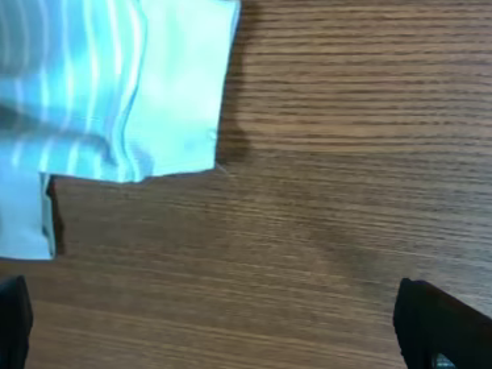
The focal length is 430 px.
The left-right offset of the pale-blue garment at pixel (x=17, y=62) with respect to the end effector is 82 millimetres left.
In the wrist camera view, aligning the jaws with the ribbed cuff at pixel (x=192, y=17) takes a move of 11 millimetres left and 48 millimetres up.
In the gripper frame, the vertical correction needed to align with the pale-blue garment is 29 millimetres up.
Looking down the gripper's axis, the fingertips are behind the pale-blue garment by 95 millimetres.
